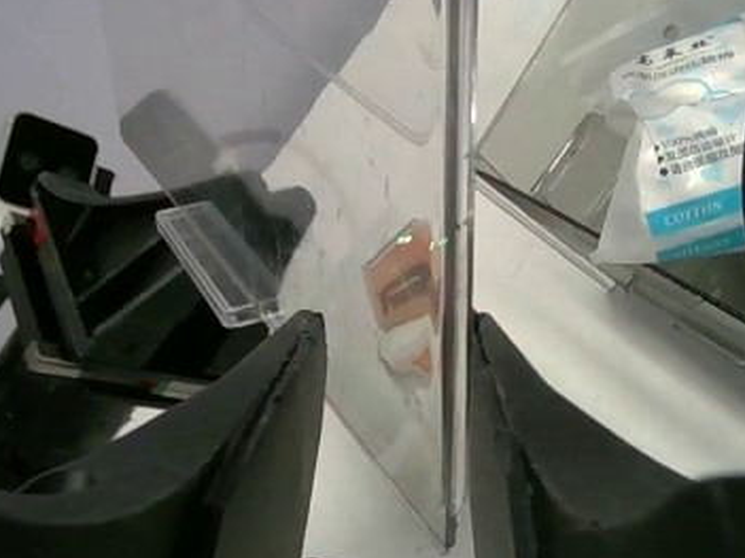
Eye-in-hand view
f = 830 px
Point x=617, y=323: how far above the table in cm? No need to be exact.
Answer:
roughly 0 centimeters
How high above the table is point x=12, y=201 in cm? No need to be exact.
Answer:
roughly 32 centimeters
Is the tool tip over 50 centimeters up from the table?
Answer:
no
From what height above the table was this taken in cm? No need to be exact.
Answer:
roughly 42 centimeters
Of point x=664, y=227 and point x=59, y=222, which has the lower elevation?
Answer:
point x=664, y=227
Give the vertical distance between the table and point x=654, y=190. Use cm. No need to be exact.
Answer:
roughly 18 centimeters
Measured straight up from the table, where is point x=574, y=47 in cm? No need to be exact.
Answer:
roughly 15 centimeters
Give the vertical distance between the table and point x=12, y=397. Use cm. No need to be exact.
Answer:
roughly 30 centimeters
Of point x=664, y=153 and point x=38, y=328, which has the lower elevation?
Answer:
point x=664, y=153
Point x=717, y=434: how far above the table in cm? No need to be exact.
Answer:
roughly 0 centimeters
